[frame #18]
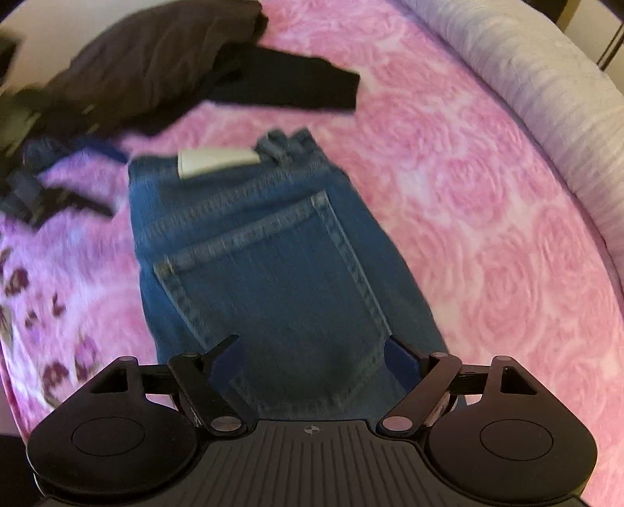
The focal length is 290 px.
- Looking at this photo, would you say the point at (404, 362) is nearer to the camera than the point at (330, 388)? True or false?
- true
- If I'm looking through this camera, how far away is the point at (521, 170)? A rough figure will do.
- 29 cm
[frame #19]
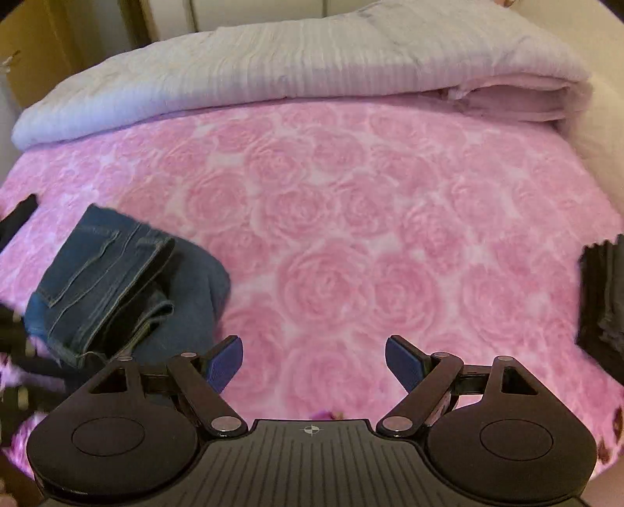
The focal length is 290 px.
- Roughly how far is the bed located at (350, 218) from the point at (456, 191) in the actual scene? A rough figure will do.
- 19 cm
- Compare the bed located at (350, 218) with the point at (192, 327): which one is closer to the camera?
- the point at (192, 327)
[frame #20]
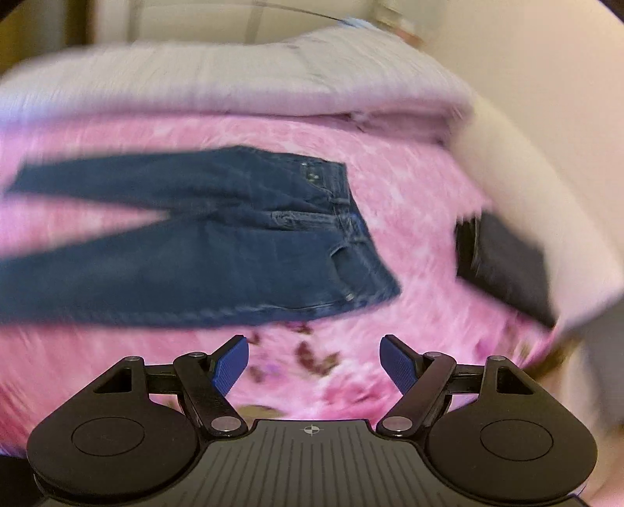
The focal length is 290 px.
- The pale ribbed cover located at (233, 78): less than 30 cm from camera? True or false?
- false
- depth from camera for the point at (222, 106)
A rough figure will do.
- 70 cm
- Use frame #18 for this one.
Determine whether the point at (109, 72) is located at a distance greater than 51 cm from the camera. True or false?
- false
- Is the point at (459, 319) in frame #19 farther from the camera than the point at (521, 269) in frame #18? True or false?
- true
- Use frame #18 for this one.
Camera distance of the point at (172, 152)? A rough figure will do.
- 30 cm
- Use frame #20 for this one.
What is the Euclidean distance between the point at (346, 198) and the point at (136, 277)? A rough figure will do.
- 45 cm
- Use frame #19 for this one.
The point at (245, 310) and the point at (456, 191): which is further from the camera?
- the point at (456, 191)
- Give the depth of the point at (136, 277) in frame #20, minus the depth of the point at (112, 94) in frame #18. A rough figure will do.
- 16 cm
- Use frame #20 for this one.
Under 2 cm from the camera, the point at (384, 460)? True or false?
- false
